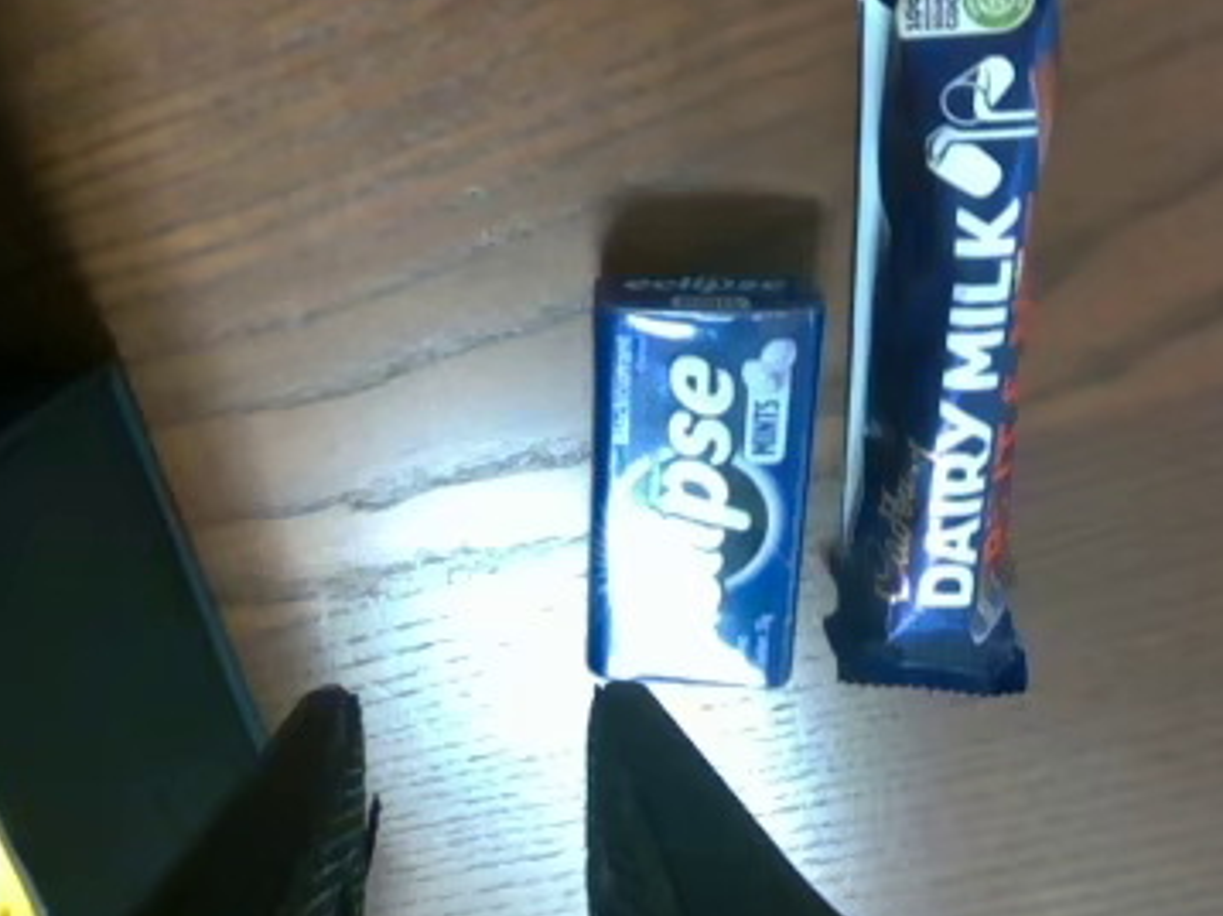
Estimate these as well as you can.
Q: The length of the smaller blue pack at (702, 336) is what in cm?
A: 7.7 cm
Q: How far away from the viewer does the smaller blue pack at (702, 336) sit in cm?
A: 18.8 cm
Q: Give your best guess for how wide the smaller blue pack at (702, 336) is. Answer in cm.
A: 3.7 cm
